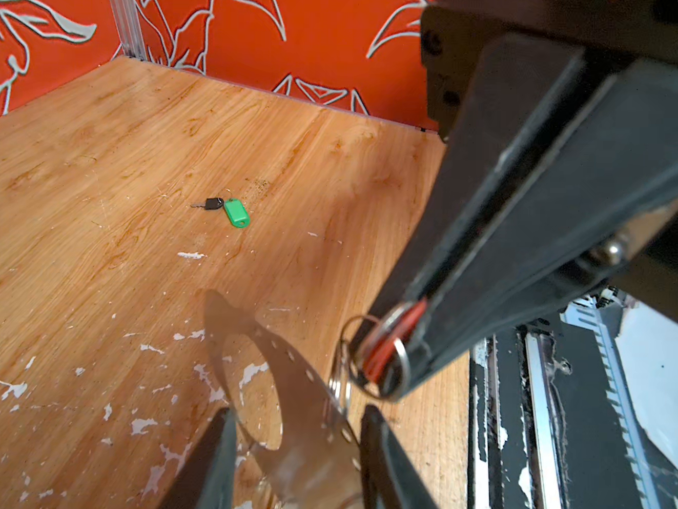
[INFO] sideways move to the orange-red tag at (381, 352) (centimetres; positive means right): 1.9
